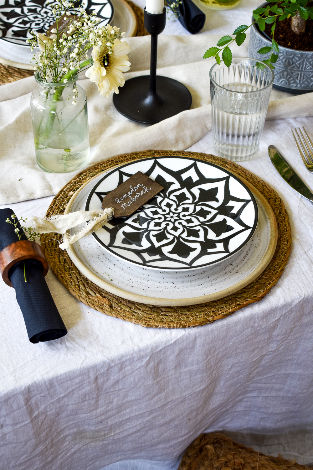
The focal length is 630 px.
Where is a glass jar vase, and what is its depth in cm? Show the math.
Position in the image: (59, 126)
Opposite edges: (55, 83), (65, 172)
Apparent size = sqrt((65 - 55)^2 + (172 - 83)^2) = 90 px
Actual size ≈ 12.8 cm
Distance = focal length * actual size / apparent size = 630 * 12.8 / 90 = 89.6 cm
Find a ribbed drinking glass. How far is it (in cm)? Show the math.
Position in the image: (238, 106)
Opposite edges: (233, 160), (244, 57)
Apparent size = sqrt((244 - 233)^2 + (160 - 57)^2) = 104 px
Actual size ≈ 15.8 cm
Distance = focal length * actual size / apparent size = 630 * 15.8 / 104 = 95.7 cm
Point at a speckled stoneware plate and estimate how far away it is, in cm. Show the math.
Position in the image: (173, 280)
Opposite edges: (72, 260), (267, 263)
Apparent size = sqrt((267 - 72)^2 + (263 - 260)^2) = 195 px
Actual size ≈ 24.5 cm
Distance = focal length * actual size / apparent size = 630 * 24.5 / 195 = 79.2 cm
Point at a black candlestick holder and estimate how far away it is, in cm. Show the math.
Position in the image: (152, 87)
Opposite edges: (149, 123), (164, 7)
Apparent size = sqrt((164 - 149)^2 + (123 - 7)^2) = 117 px
Actual size ≈ 19.7 cm
Distance = focal length * actual size / apparent size = 630 * 19.7 / 117 = 106.1 cm
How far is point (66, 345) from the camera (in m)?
0.75
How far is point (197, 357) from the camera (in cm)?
78.9
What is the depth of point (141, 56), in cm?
115.1
